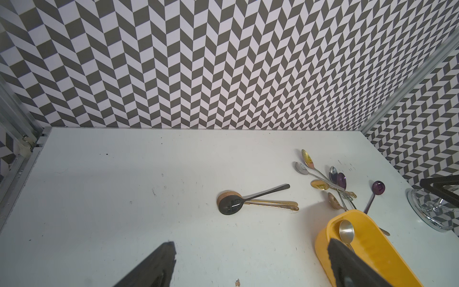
If the gripper's fingertips can go 78 cm, is the silver spoon at column 346, row 228 close enough to reach in a straight line? Answer yes or no.
=> Yes
Pretend the robot grabs the black spoon at column 230, row 202 and brings it to the silver spoon at column 346, row 228. Does the gripper carry it left or right in the frame?
=> Right
If the gripper moves 8.7 cm forward, will its fingertips overshoot the black spoon at column 230, row 202? Answer yes or no.
=> No
